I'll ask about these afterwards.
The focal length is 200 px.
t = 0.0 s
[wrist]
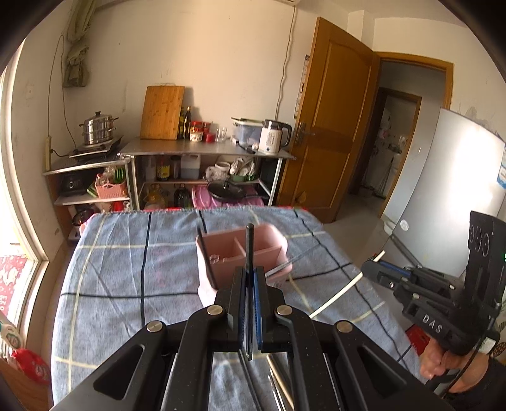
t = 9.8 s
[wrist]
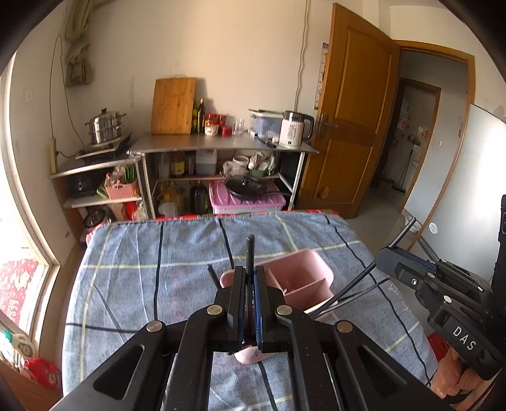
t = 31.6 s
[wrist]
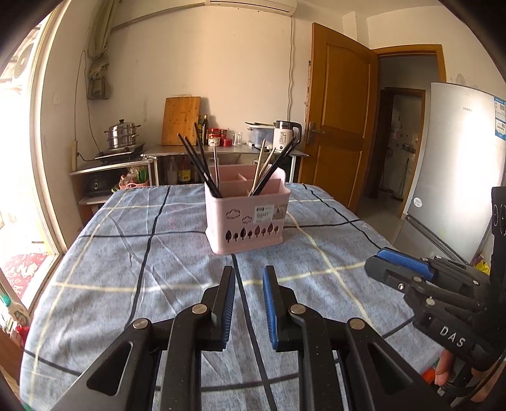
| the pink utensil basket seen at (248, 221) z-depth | 0.3 m |
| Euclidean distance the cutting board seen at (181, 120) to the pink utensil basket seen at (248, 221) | 1.5 m |
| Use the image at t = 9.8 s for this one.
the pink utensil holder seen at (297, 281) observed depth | 0.3 m |
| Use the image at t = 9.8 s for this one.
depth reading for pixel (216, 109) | 1.3 m |
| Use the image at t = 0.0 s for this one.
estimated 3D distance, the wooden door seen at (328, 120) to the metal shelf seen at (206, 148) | 1.0 m |
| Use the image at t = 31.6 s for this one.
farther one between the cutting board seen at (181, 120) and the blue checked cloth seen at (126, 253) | the cutting board |
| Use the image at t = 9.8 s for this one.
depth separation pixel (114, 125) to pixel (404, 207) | 1.3 m |
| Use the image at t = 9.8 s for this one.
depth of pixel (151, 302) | 0.3 m |
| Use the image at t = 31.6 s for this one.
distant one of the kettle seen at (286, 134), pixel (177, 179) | pixel (177, 179) |
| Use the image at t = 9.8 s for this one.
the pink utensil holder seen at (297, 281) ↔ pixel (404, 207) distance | 3.0 m |
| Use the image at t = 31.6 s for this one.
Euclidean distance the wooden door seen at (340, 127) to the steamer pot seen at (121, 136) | 1.8 m |
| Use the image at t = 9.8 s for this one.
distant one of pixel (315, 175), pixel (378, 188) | pixel (378, 188) |
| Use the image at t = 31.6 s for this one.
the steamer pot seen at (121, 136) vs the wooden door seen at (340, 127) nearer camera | the steamer pot |
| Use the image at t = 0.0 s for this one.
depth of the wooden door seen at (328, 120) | 1.3 m |
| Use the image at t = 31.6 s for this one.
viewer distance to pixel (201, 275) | 0.3 m |
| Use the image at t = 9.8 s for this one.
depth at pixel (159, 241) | 0.4 m |
